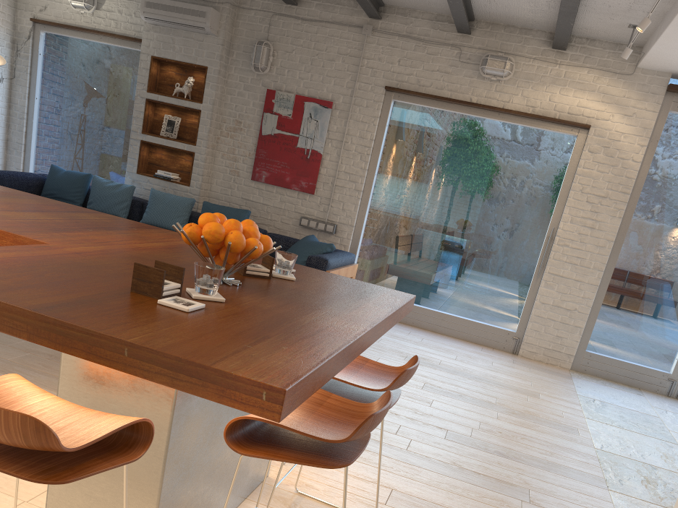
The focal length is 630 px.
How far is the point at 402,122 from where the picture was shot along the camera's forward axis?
685 cm

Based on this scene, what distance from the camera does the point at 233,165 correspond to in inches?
286

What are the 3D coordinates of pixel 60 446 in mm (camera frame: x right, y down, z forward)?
(-566, 386, 1226)

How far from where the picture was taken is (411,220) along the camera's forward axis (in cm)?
687

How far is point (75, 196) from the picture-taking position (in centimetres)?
714

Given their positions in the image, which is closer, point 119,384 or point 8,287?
point 8,287

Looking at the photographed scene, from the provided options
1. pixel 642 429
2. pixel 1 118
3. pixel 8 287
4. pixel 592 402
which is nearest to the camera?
pixel 8 287

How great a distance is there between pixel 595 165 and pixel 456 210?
4.48 ft

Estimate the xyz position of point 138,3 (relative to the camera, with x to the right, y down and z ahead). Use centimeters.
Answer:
(-220, -270, 747)

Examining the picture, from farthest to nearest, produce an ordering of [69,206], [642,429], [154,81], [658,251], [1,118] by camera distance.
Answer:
[1,118] > [154,81] > [658,251] > [642,429] > [69,206]

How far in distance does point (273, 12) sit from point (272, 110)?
96 cm

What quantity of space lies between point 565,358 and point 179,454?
5.43 meters

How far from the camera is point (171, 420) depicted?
1.68 m

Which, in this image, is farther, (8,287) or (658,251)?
(658,251)

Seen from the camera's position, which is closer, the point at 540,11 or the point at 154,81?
the point at 540,11

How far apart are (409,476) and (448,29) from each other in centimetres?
486

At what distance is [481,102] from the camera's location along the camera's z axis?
653 cm

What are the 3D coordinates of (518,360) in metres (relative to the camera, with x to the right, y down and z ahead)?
(1.82, 1.07, 6.33)

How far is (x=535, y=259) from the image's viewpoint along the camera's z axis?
21.5ft

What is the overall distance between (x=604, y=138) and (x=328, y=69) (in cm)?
281

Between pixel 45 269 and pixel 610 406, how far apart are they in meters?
4.90

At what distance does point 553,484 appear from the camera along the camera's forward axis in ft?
11.0

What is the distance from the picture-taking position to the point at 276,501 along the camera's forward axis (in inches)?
98.9
